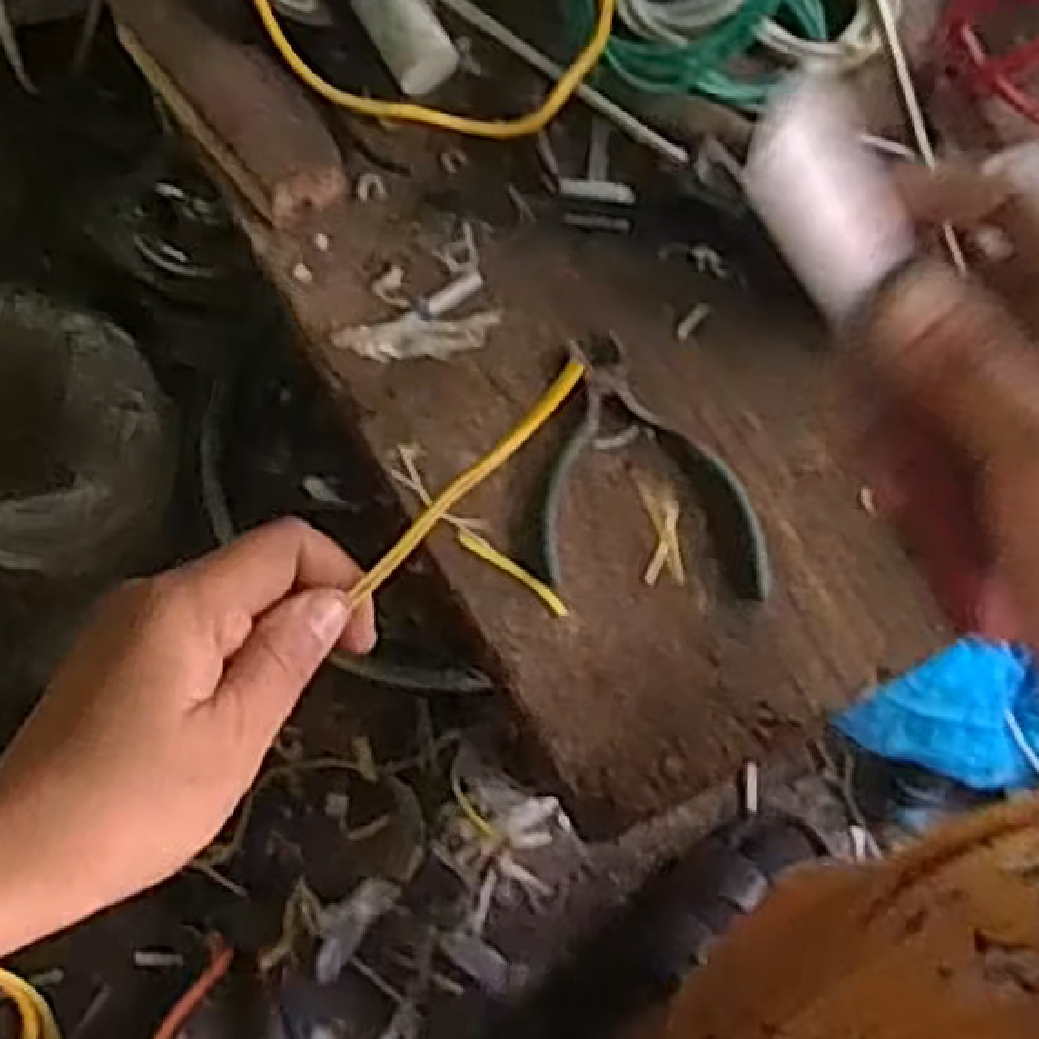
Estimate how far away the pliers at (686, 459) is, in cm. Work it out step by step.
Opposite edges: (570, 342), (763, 600)
True size across the line of sight ≈ 13.7 cm
Size in the image = √((763 − 570)² + (600 − 342)²) = 322 px
Focal length ≈ 1230 px
Distance from the camera = focal length × true size ÷ size in the image = 1230 × 13.7 ÷ 322 = 52.3 cm
